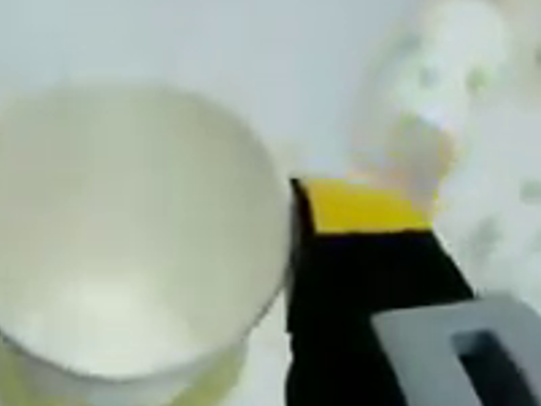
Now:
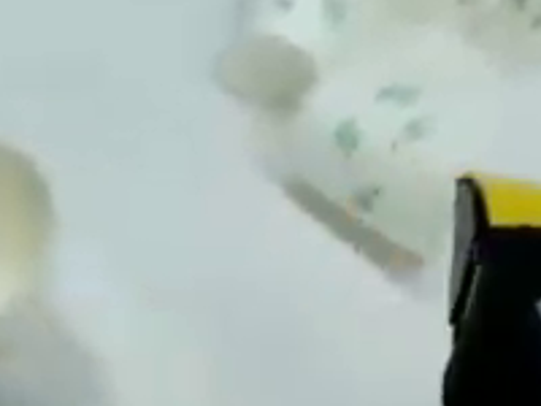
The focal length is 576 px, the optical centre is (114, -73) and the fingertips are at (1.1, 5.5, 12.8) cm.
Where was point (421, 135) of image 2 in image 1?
out of view
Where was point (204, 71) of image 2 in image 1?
[330, 137]
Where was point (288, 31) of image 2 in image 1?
[433, 111]
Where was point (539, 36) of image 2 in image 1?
out of view
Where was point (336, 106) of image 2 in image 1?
[476, 200]
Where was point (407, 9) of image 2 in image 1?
[538, 89]
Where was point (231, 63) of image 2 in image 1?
[368, 137]
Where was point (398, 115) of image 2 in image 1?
[537, 216]
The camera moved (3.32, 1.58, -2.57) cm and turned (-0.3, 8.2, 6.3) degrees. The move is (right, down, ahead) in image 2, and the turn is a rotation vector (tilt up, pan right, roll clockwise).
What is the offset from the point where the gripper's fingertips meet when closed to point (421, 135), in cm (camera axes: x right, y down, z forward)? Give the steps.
In image 1: out of view, so can't triangulate
Depth by eye ~ 18.4 cm
Right of the camera ~ 11.5 cm
Down from the camera ~ 7.8 cm
From the fingertips = (right, down, depth) - fingertips = (11.5, 7.8, 18.4) - (1.1, 5.5, 12.8) = (10.4, 2.3, 5.6) cm
Between the fingers? no
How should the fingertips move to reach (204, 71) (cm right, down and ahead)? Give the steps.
In image 1: (330, 137)
Lens distortion: too large to triangulate
Depth by eye ~ 31.2 cm
Right of the camera ~ 5.0 cm
Down from the camera ~ 8.0 cm
From the fingertips = (right, down, depth) - fingertips = (5.0, 8.0, 31.2) - (1.1, 5.5, 12.8) = (3.9, 2.5, 18.4) cm
Between the fingers? no
